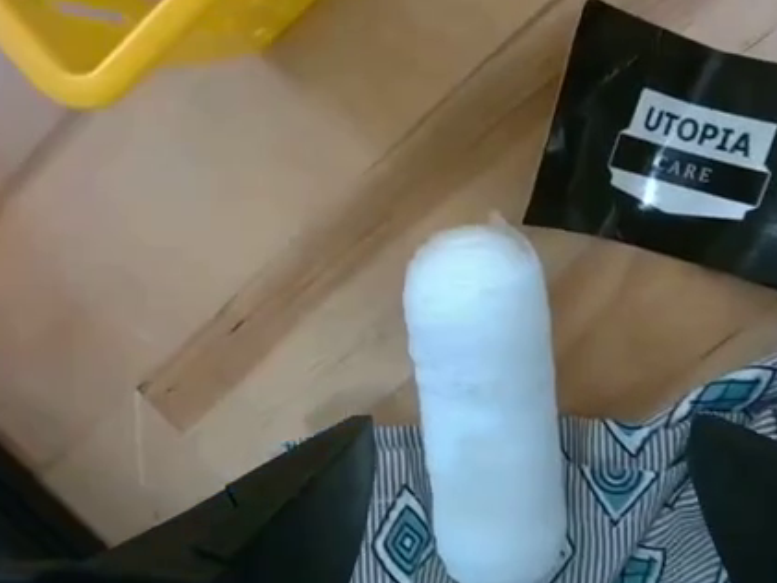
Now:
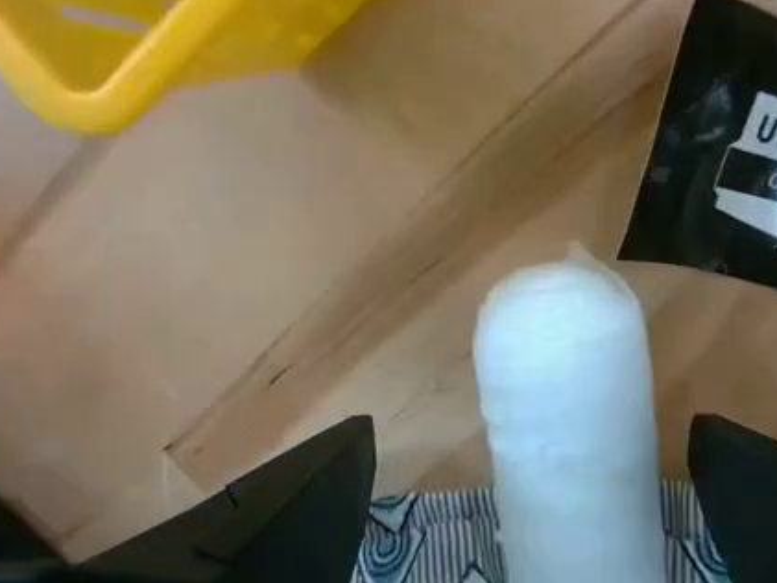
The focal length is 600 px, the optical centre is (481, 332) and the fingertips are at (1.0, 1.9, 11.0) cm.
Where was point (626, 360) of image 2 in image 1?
[524, 305]
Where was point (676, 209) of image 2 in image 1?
[575, 183]
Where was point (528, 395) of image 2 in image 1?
[446, 335]
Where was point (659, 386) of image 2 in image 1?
[560, 330]
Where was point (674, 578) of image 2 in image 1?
[573, 496]
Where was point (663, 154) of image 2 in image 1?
[560, 136]
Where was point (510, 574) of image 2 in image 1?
[434, 496]
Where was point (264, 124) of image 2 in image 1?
[229, 102]
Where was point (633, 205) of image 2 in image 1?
[535, 179]
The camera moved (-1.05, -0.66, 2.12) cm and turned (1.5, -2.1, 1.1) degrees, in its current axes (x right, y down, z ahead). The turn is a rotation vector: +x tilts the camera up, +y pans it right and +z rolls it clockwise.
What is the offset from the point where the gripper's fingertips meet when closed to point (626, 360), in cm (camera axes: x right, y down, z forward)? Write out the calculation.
Same point in image 1: (524, 305)
Lens distortion: small
Without the rotation = (524, 305) rotated by (-1.5, 2.1, -1.1) degrees = (546, 320)
Shift in x = 546 − 626 = -80 px
Pixels from centre = 546 − 481 = 65 px
Depth = (focal length × move right − pixels from centre × move ahead) / shift = (600 × (-1.05) − 65 × 2.12) / (-80) = (-630 − 137.8) / (-80) = -767.8 / (-80) = 9.6 cm
Right of the camera = (x − centre x) × depth / focal length = (626 − 481) × 9.6 / 600 = 2.3 cm
Down from the camera = (y − centre y) × depth / focal length = (360 − 332) × 9.6 / 600 = 0.4 cm
From the fingertips = (right, down, depth) − fingertips = (2.3, 0.4, 9.6) − (1.0, 1.9, 11.0) = (1.3, -1.5, -1.4) cm
If I closed now, would that point be between the fingertips? no
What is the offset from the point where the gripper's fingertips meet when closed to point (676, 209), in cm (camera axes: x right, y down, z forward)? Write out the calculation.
Same point in image 1: (575, 183)
Lens distortion: small
Without the rotation = (575, 183) rotated by (-1.5, 2.1, -1.1) degrees = (594, 197)
Shift in x = 594 − 676 = -82 px
Pixels from centre = 594 − 481 = 113 px
Depth = (focal length × move right − pixels from centre × move ahead) / shift = (600 × (-1.05) − 113 × 2.12) / (-82) = (-630 − 239.56) / (-82) = -869.56 / (-82) = 10.6 cm
Right of the camera = (x − centre x) × depth / focal length = (676 − 481) × 10.6 / 600 = 3.4 cm
Down from the camera = (y − centre y) × depth / focal length = (209 − 332) × 10.6 / 600 = -2.2 cm
From the fingertips = (right, down, depth) − fingertips = (3.4, -2.2, 10.6) − (1.0, 1.9, 11.0) = (2.4, -4.1, -0.4) cm
If I closed now, would that point be between the fingertips? no
